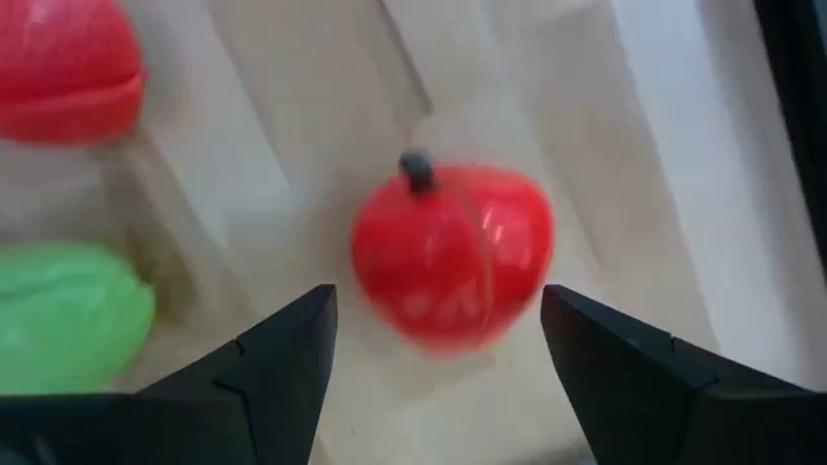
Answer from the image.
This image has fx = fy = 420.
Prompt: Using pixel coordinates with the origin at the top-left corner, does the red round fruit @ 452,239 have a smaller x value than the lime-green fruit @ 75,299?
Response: no

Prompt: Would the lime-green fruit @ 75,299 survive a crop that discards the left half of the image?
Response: no

